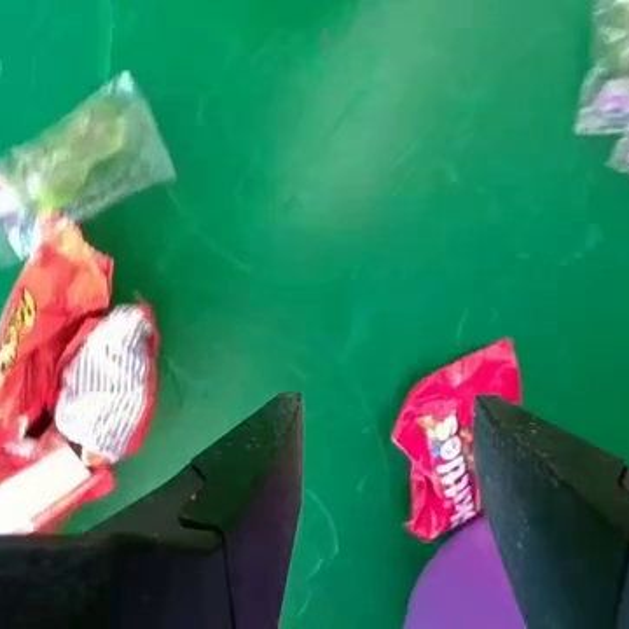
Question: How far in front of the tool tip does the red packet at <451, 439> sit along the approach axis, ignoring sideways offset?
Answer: around 112mm

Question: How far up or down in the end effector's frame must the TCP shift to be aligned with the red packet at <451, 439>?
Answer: down by 74mm

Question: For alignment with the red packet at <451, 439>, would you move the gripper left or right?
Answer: right

